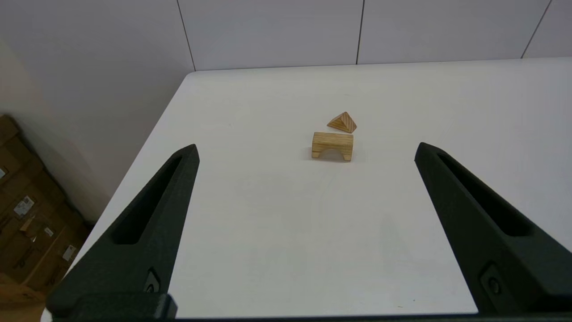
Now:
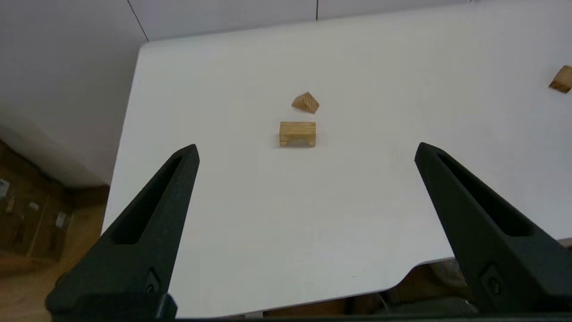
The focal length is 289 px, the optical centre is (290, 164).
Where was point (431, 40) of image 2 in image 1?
[474, 84]
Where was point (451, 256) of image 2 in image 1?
hidden
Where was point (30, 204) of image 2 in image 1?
[46, 228]
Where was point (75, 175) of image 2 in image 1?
[97, 207]
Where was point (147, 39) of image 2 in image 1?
[195, 69]
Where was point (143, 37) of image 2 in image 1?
[191, 67]
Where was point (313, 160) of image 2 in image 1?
[347, 174]
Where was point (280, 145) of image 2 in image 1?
[312, 157]
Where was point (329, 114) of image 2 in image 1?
[367, 135]
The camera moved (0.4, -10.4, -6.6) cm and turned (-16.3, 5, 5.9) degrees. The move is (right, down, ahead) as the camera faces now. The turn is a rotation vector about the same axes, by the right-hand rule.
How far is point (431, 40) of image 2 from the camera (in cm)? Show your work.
Same point in image 1: (474, 84)
Lens distortion: small
With the camera's turn undone = (474, 84) rotated by (16.3, -5, -5.9) degrees = (448, -28)
Parallax in y = -28 - 40 = -68 px
Pixels from centre = -28 - 164 = -192 px
Depth = (focal length * move down - pixels from centre * move ahead) / parallax = (289 * (-10.4) - (-192) * (-6.6)) / (-68) = (-3005.6 - 1267.2) / (-68) = -4272.8 / (-68) = 62.8 cm
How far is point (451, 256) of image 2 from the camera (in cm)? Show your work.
Same point in image 1: hidden, so can't triangulate
Depth by eye: about 39.0 cm
